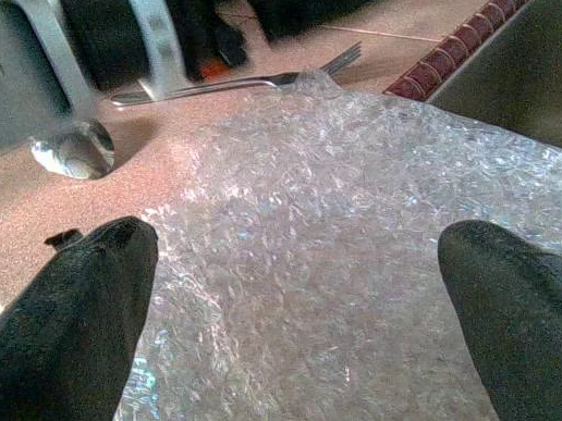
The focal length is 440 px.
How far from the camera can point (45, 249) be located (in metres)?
0.212

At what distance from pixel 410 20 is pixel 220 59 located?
0.211 meters

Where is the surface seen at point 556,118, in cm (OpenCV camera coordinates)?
(24.4, -8.2, 38.5)

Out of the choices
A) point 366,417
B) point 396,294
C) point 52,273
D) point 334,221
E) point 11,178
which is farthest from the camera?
point 11,178

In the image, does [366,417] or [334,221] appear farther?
[334,221]

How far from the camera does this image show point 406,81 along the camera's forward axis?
261mm

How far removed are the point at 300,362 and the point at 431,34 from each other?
0.868ft

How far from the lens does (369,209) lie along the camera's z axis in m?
0.142

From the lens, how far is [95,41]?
136 mm

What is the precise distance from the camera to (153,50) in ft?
0.484

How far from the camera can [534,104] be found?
380mm

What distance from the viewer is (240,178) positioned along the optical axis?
169 mm

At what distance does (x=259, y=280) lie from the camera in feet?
0.450

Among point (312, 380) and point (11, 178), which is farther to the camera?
point (11, 178)

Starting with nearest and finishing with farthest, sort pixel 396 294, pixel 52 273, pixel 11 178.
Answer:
pixel 52 273
pixel 396 294
pixel 11 178

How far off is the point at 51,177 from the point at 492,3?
1.060ft

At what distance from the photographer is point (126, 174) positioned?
0.244 meters

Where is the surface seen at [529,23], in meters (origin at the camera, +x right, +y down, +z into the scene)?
(0.192, -0.145, 0.336)

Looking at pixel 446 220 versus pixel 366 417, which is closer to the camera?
pixel 366 417

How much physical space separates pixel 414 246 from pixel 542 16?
0.316 meters

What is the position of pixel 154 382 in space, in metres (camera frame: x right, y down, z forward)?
(-0.035, 0.048, 0.119)

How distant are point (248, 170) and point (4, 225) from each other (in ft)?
0.504

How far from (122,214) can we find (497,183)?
0.170 m
